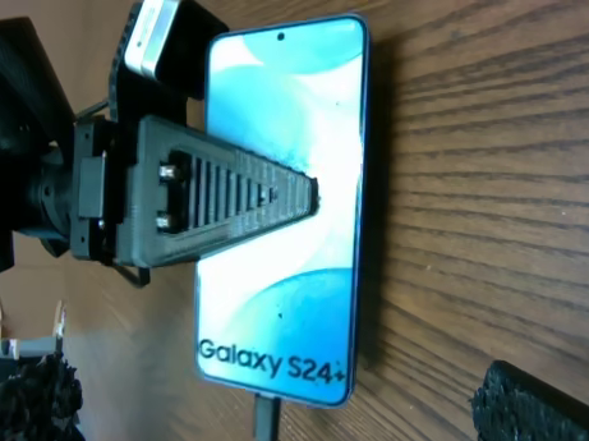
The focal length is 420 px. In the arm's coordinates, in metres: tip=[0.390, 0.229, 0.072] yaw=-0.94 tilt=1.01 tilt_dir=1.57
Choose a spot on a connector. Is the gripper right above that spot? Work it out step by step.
Connector: pixel (265, 418)
Spot straight below the gripper: (468, 341)
Offset right in the image ~ -0.079 m
Offset up in the image ~ -0.042 m
Image right, in the arm's axes = (cos(yaw), sin(yaw)) = (cos(-0.94), sin(-0.94)) = (0.590, -0.808)
Image up, in the arm's axes = (-sin(yaw), cos(yaw)) = (0.808, 0.590)
Move = offset right * image right + offset up * image up = -0.079 * (0.590, -0.808) + (-0.042) * (0.808, 0.590) = (-0.081, 0.039) m
Target = tip + move = (0.390, 0.229) + (-0.081, 0.039) = (0.309, 0.268) m
Length of the move = sqrt((-0.081)**2 + 0.039**2) = 0.090 m
Lined up (within 0.02 m)? 0.090 >= 0.02, so no
